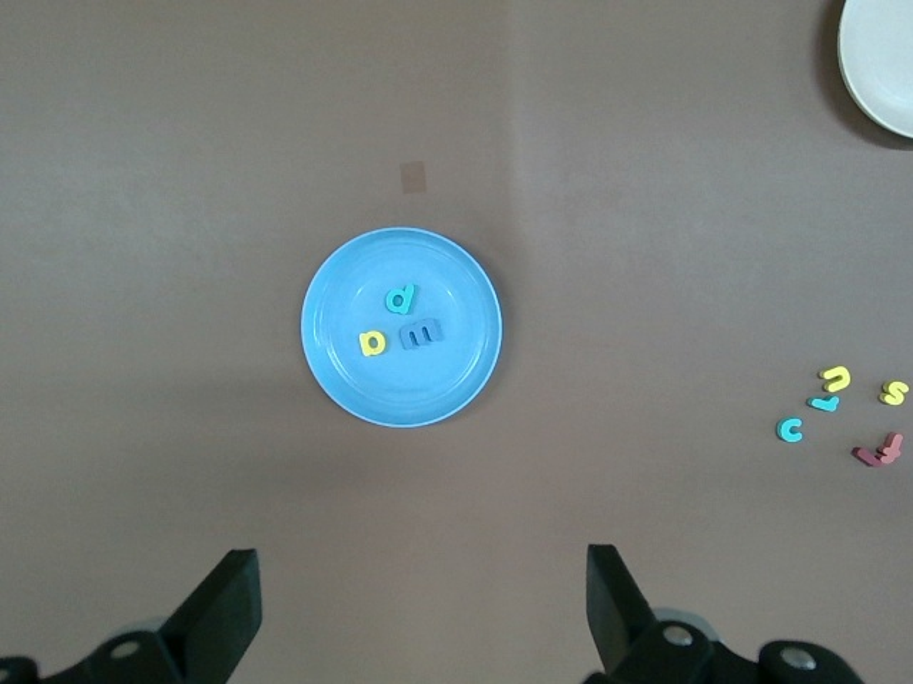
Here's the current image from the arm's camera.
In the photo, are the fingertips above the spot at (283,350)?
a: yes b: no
b

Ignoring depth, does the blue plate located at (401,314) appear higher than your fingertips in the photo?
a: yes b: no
a

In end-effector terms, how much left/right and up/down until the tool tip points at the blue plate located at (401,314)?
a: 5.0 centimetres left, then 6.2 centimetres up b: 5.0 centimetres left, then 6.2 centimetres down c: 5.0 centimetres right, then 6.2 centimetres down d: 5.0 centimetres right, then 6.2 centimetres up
a

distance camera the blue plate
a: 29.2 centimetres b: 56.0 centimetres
b

